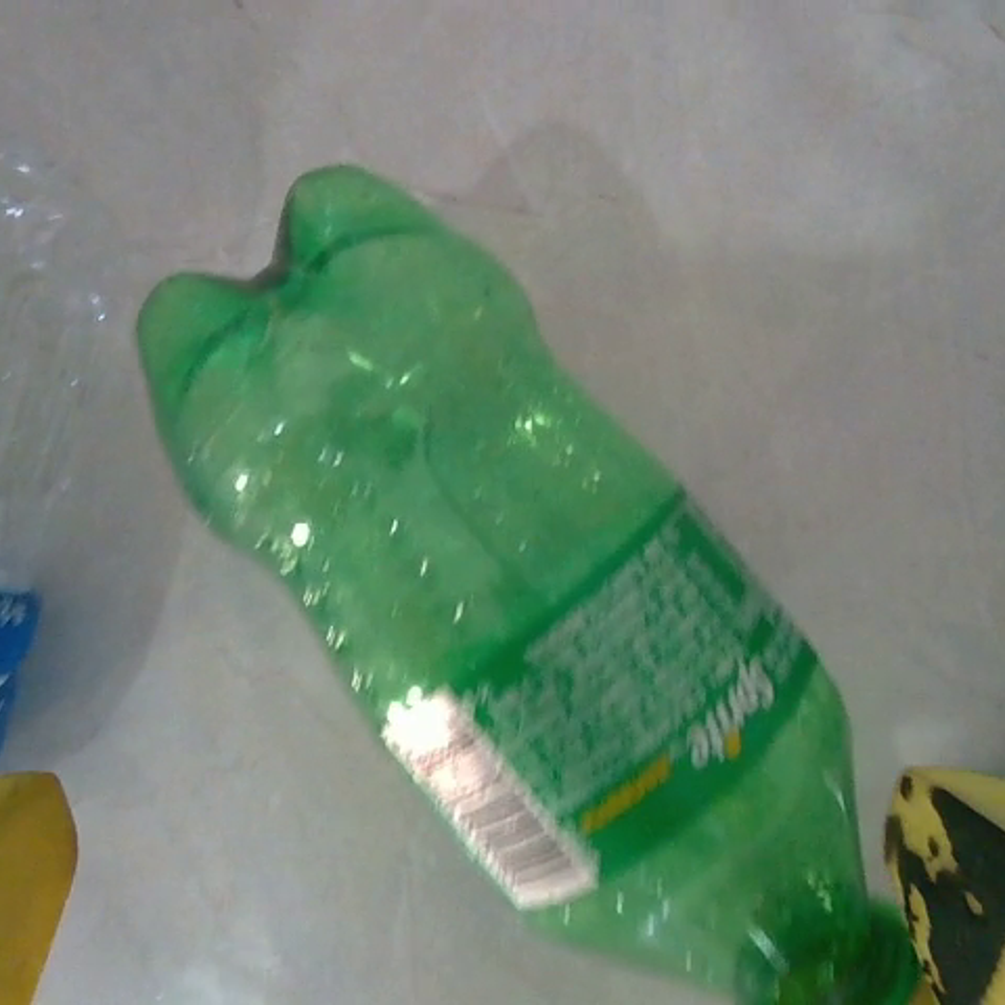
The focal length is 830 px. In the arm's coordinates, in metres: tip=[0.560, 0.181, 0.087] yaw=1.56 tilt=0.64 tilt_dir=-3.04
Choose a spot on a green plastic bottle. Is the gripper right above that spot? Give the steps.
Green plastic bottle: at (614, 717)
Spot straight below the gripper: (483, 797)
Error right in the image ≈ 0.017 m
Error up in the image ≈ 0.010 m
Image right, in the arm's axes = (cos(yaw), sin(yaw)) = (cos(1.56), sin(1.56)) = (0.011, 1.000)
Image up, in the arm's axes = (-sin(yaw), cos(yaw)) = (-1.000, 0.011)
Move = error right × image right + error up × image up = 0.017 × (0.011, 1.000) + 0.010 × (-1.000, 0.011) = (-0.010, 0.017) m
New position = tip + move = (0.560, 0.181) + (-0.010, 0.017) = (0.550, 0.198) m
Distance to move = √((-0.010)² + 0.017²) = 0.01972 m
Lined up (within 0.02 m)? 0.01972 < 0.02, so yes
